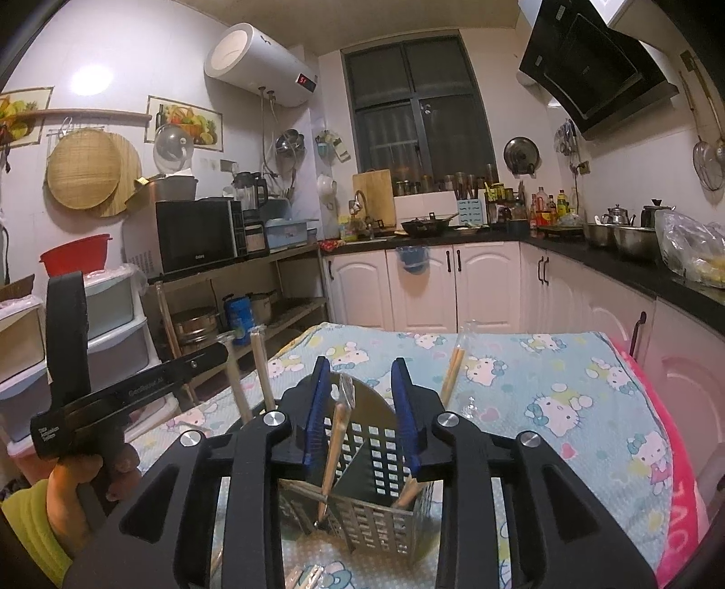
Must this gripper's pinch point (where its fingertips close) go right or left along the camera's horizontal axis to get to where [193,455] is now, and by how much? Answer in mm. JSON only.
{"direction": "left", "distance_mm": 47}

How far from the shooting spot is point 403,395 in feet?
0.303

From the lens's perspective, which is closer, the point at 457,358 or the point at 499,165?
the point at 457,358

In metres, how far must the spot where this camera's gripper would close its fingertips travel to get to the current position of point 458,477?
0.079

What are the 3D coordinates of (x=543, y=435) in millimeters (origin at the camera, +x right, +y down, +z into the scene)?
(237, 177, 269)

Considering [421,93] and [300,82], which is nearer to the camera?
[300,82]

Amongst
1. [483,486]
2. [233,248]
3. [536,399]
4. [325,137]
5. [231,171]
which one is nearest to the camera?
[483,486]

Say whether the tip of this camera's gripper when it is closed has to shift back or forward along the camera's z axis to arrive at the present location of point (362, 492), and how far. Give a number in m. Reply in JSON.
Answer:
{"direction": "forward", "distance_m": 0.069}

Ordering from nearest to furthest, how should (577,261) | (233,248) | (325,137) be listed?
(577,261)
(233,248)
(325,137)

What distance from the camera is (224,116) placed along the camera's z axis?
134.2 centimetres

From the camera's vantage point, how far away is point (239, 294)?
1.582 meters

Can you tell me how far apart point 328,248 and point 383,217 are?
620 mm

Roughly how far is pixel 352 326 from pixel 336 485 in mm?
585

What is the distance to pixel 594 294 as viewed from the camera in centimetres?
57.5

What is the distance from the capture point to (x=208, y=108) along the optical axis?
121.1 centimetres

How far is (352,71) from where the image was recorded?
200.1 centimetres

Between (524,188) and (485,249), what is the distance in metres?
0.794

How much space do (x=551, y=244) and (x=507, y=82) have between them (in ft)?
5.667

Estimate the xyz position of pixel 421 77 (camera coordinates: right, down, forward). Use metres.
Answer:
(0.538, -1.934, 1.837)

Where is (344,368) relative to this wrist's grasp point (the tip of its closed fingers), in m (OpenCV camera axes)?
(-0.033, 0.105, 0.422)

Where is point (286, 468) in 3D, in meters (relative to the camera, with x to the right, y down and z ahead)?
(-0.020, 0.047, 0.065)

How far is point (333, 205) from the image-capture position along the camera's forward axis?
7.133 ft

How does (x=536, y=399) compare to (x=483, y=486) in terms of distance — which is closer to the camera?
(x=483, y=486)

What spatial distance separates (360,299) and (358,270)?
0.614 feet

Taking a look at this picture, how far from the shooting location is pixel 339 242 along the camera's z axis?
1.802 m

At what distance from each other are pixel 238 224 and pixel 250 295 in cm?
39.6

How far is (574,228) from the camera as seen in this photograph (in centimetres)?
88.5
